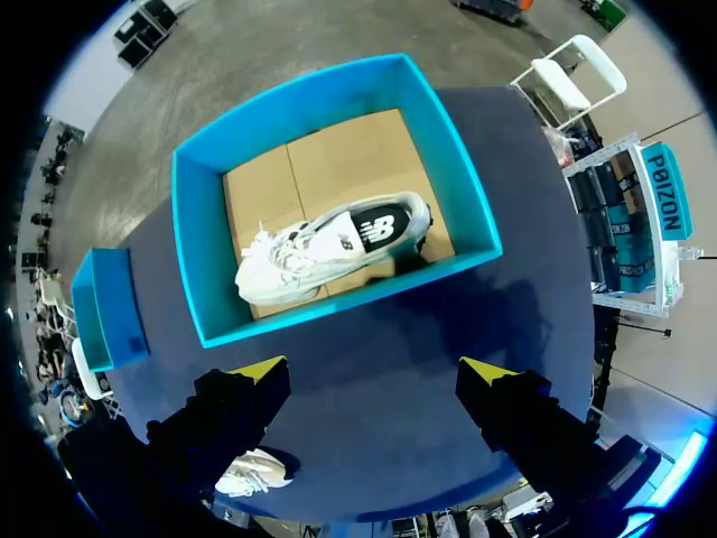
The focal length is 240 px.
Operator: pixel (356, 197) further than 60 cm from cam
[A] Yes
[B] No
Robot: B
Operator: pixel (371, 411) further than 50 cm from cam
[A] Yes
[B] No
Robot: B
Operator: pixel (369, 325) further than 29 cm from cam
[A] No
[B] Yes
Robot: B
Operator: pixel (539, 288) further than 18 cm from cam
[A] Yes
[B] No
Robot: A
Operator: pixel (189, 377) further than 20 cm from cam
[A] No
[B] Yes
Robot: B
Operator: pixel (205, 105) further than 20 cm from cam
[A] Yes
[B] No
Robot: A
